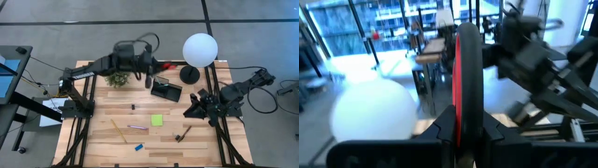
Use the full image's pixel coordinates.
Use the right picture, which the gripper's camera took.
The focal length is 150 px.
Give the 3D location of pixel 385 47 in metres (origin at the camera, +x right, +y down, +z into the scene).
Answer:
(-1.928, -1.151, 4.552)

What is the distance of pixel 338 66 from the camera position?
14.735ft

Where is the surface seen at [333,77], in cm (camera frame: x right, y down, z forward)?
(-287.8, -20.3, 370.9)

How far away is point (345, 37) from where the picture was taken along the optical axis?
4481 mm

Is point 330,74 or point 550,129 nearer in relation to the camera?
point 550,129

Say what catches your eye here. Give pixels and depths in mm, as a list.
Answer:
- red-handled scissors [465,84]: 68 mm

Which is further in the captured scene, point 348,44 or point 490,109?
point 348,44

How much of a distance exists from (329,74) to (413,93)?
264.7cm

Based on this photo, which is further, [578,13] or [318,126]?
[578,13]

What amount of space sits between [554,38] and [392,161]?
5182 millimetres

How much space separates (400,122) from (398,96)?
2.41 inches

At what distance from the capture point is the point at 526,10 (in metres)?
4.475

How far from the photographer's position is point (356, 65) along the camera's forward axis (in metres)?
4.477

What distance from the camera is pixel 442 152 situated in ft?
0.128

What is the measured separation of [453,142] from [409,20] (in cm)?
478.2

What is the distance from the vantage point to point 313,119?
2351 mm

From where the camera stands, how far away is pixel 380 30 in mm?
4407

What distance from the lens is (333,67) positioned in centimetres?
435.1
